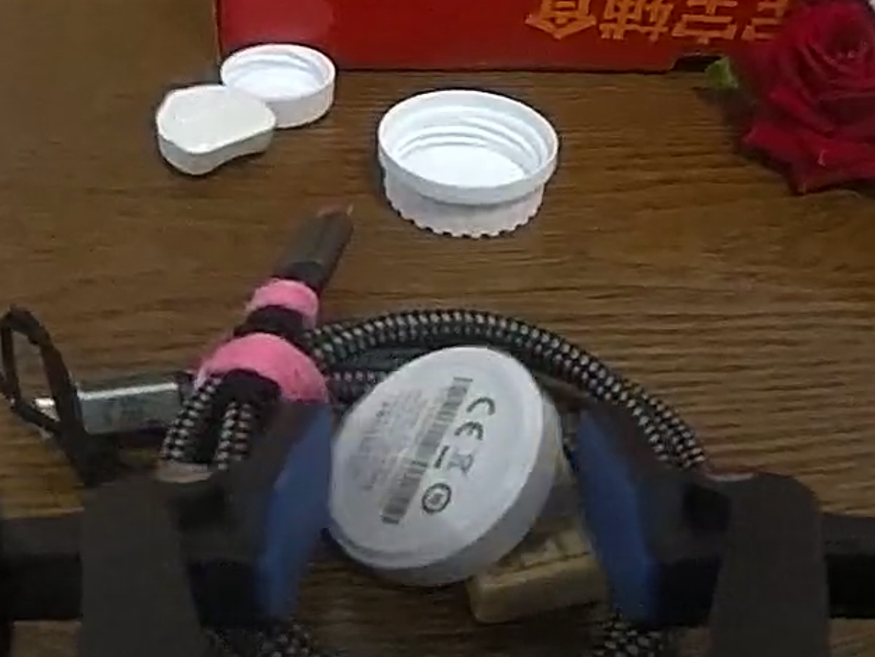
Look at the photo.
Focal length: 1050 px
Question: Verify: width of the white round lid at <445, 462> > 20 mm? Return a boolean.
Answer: True

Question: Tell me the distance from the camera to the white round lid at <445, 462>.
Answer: 151 mm.

